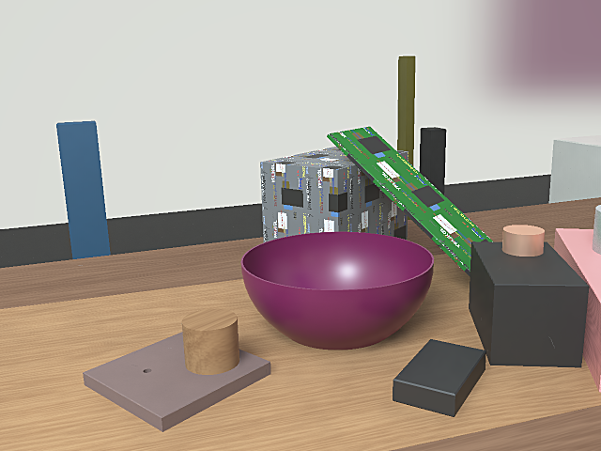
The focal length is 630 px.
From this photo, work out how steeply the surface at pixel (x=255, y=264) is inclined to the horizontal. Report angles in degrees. about 80 deg
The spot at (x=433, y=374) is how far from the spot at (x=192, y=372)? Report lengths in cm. about 15.9 cm
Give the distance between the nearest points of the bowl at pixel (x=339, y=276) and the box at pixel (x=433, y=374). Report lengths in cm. about 2.3 cm
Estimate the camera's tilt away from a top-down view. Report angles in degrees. about 75 deg
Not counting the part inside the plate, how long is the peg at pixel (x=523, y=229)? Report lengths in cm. about 1.7 cm
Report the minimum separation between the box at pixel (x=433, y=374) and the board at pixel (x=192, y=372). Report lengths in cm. about 8.9 cm
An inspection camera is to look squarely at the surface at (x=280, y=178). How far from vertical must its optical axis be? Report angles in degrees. about 90 deg
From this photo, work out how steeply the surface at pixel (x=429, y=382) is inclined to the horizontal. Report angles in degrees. about 1 deg
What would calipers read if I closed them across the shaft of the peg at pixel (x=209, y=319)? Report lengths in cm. about 3.8 cm
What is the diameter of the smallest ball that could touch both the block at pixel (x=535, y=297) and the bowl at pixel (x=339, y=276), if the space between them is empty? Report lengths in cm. about 3.5 cm
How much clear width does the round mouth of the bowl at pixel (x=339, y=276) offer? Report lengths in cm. about 14.9 cm
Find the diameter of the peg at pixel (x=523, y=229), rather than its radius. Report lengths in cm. about 3.1 cm
